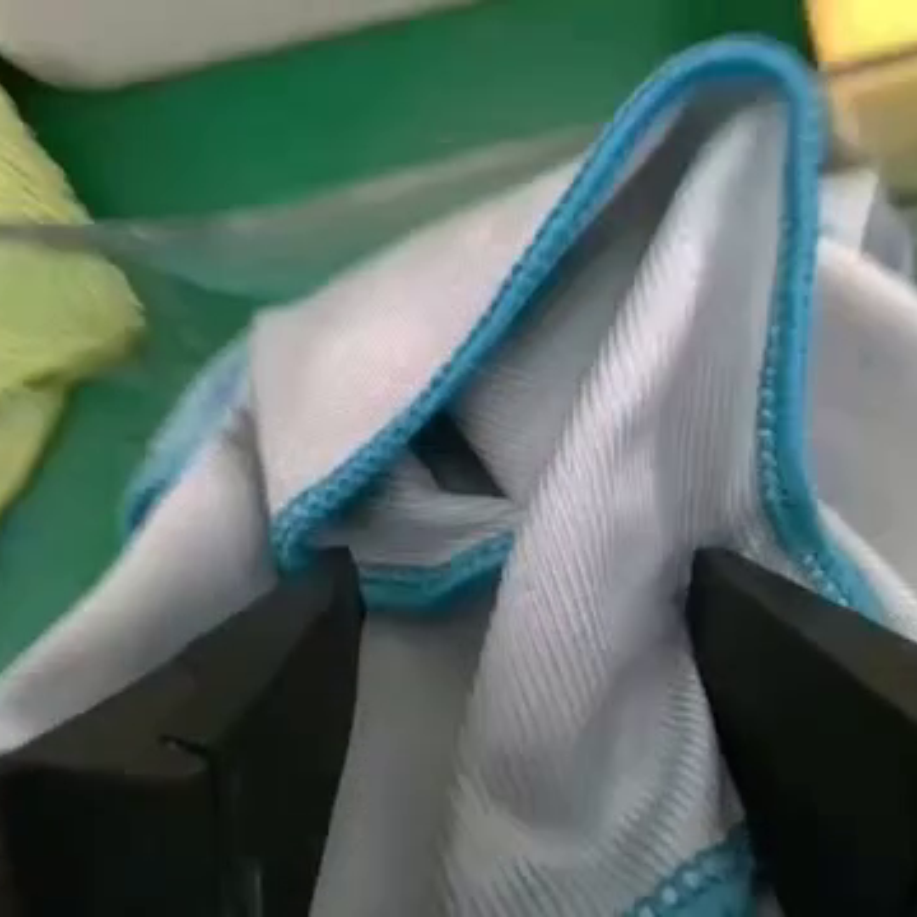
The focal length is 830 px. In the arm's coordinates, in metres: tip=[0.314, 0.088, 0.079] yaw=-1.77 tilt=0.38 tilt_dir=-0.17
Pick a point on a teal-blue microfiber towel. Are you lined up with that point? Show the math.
Teal-blue microfiber towel: at (579, 510)
Going straight down, the gripper lands at: (535, 603)
Gap right in the image: about 0.004 m
Gap up in the image: about 0.013 m
Image right, in the arm's axes = (cos(yaw), sin(yaw)) = (cos(-1.77), sin(-1.77)) = (-0.198, -0.980)
Image up, in the arm's axes = (-sin(yaw), cos(yaw)) = (0.980, -0.198)
Move = gap right * image right + gap up * image up = 0.004 * (-0.198, -0.980) + 0.013 * (0.980, -0.198) = (0.012, -0.006) m
New position = tip + move = (0.314, 0.088) + (0.012, -0.006) = (0.326, 0.082) m
Length of the move = sqrt(0.012^2 + (-0.006)^2) = 0.013 m
Lined up (within 0.02 m)? 0.013 < 0.02, so yes
